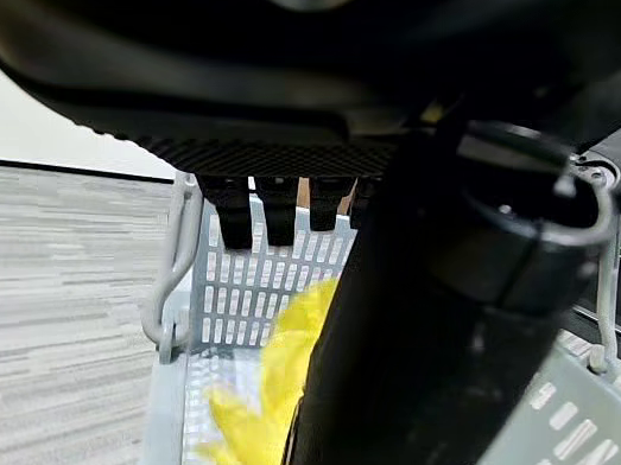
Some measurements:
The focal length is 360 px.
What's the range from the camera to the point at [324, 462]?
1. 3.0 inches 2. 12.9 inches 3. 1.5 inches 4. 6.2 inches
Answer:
1
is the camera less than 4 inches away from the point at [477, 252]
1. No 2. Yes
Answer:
2
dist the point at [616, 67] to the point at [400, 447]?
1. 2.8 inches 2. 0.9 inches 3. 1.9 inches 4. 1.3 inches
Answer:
1
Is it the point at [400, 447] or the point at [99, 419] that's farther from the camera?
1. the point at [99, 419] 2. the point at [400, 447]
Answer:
1
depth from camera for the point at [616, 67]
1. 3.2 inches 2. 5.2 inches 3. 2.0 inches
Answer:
3
